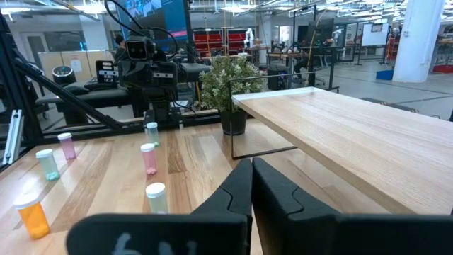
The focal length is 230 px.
> Let me know the depth of the small orange bottle. Roughly is fine.
32 centimeters.
> Please estimate the real-world length of the small orange bottle, taking its longest visible dimension. Roughly is fine.
7 centimeters.
